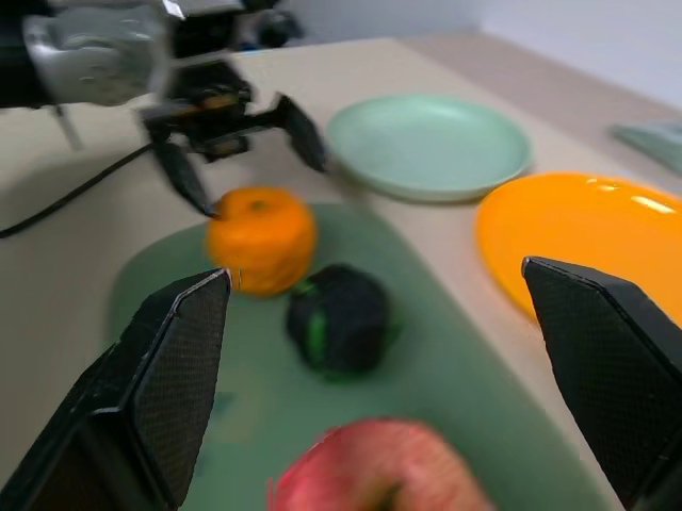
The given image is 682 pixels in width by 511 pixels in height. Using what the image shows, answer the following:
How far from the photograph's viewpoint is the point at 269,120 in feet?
0.988

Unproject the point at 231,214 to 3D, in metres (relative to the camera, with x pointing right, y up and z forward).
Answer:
(-0.062, 0.024, 0.250)

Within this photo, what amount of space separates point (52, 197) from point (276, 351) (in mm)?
256

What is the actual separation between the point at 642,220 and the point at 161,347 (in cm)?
38.2

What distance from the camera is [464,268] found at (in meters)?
0.298

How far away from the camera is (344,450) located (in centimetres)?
14.2

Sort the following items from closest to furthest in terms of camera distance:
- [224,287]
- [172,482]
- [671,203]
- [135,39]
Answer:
[172,482]
[224,287]
[135,39]
[671,203]

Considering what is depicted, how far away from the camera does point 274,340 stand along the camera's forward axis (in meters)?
0.246

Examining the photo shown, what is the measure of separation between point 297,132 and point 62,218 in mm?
203

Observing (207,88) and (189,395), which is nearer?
(189,395)

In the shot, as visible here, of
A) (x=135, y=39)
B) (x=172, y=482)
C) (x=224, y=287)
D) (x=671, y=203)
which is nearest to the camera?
(x=172, y=482)

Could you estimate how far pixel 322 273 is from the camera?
0.223 metres

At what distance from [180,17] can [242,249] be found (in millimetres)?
133

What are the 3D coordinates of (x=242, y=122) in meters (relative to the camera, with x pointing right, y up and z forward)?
(-0.064, 0.091, 0.289)

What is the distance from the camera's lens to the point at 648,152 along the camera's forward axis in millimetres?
417

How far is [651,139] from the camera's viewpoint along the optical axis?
1.382 feet

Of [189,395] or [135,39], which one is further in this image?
[135,39]

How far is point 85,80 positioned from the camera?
25.1 cm

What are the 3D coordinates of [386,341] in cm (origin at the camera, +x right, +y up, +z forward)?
(2.6, -4.4, 21.2)

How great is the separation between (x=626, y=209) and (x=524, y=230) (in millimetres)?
94

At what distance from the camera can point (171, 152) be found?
0.255 m

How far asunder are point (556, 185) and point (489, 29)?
1.561ft

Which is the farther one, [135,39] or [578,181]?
[578,181]
